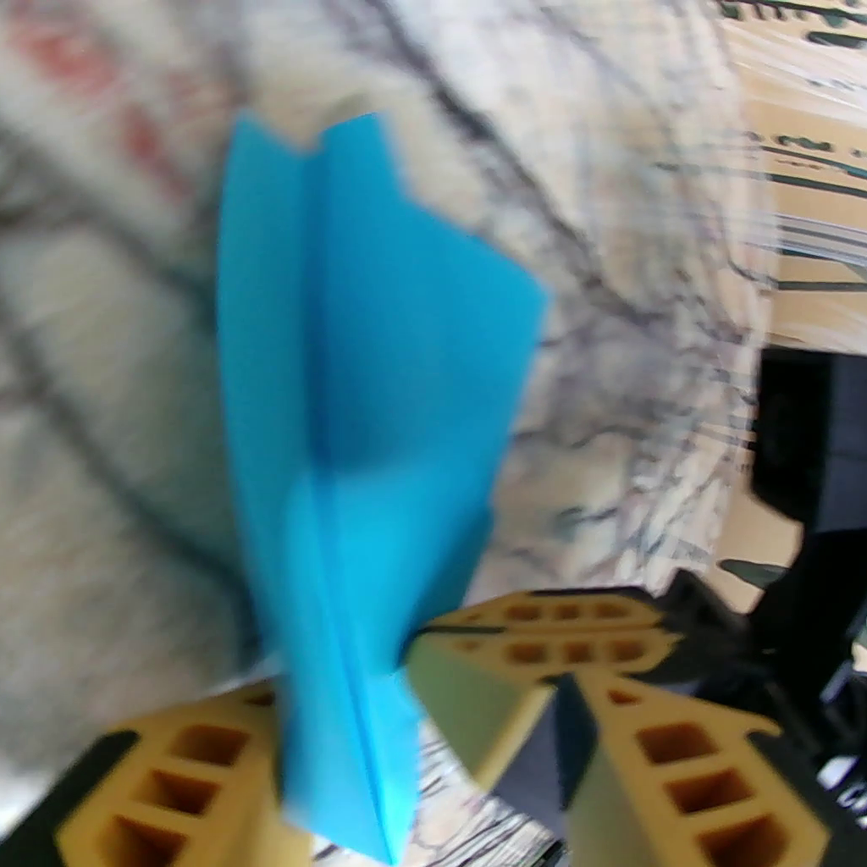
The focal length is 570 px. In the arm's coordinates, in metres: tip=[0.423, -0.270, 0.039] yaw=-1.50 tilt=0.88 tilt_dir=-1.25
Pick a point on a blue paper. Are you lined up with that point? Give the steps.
Blue paper: pixel (378, 339)
Going straight down, the gripper lands at: (319, 623)
Error right in the image: about 0.016 m
Error up in the image: about 0.055 m
Image right, in the arm's axes = (cos(yaw), sin(yaw)) = (cos(-1.50), sin(-1.50)) = (0.071, -0.997)
Image up, in the arm's axes = (-sin(yaw), cos(yaw)) = (0.997, 0.071)
Move = error right * image right + error up * image up = 0.016 * (0.071, -0.997) + 0.055 * (0.997, 0.071) = (0.056, -0.012) m
Goal = tip + move = (0.423, -0.270) + (0.056, -0.012) = (0.479, -0.282) m
Length of the move = sqrt(0.056^2 + (-0.012)^2) = 0.057 m
Lined up (within 0.02 m)? 0.057 >= 0.02, so no
